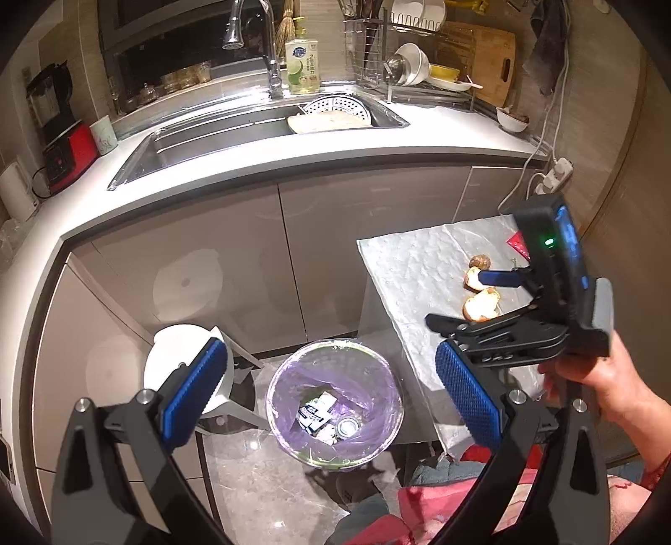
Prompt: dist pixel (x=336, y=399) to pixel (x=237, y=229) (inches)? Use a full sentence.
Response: A string stretched from pixel (x=336, y=399) to pixel (x=237, y=229) would measure 18.3 inches.

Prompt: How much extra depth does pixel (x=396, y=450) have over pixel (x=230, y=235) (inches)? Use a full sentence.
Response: Pixel (x=396, y=450) sits deeper in the scene than pixel (x=230, y=235), by 11.6 inches.

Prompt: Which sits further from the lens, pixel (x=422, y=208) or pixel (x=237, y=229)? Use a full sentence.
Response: In terms of distance to the camera, between pixel (x=237, y=229) and pixel (x=422, y=208) the larger belongs to pixel (x=422, y=208).

